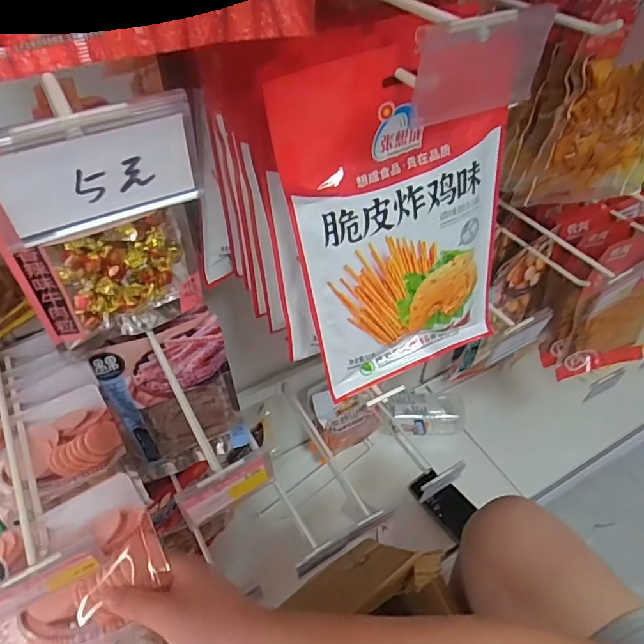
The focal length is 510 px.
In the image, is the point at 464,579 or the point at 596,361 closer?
the point at 464,579

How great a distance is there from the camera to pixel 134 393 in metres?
0.60

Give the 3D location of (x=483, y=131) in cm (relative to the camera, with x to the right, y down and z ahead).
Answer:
(11.2, -13.1, 34.9)

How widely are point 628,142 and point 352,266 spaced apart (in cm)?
38.5

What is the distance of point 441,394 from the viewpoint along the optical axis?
1.27 m

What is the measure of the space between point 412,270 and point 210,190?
0.21 m

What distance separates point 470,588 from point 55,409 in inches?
20.50

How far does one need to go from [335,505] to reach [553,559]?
58.7 cm

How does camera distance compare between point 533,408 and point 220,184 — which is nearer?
point 220,184

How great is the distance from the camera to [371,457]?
3.787 feet

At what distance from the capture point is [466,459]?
47.41 inches

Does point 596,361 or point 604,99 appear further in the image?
point 596,361

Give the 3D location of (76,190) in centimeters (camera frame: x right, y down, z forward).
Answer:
(-9.4, -5.0, 19.5)

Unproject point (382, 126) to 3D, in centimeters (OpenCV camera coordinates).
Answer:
(3.8, -12.3, 31.9)

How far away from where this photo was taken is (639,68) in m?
0.48

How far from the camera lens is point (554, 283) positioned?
767 millimetres

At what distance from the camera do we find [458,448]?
121.6 cm

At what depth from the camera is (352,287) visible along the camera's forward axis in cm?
37.4

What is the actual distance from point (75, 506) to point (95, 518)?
0.02 m

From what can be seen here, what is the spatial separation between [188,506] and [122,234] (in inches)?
8.94

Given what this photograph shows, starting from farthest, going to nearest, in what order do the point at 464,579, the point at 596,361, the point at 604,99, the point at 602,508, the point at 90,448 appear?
the point at 602,508, the point at 596,361, the point at 464,579, the point at 90,448, the point at 604,99

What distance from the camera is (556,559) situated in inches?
21.60

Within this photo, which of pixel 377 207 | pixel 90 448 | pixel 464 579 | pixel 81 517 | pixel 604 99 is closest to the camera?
pixel 377 207
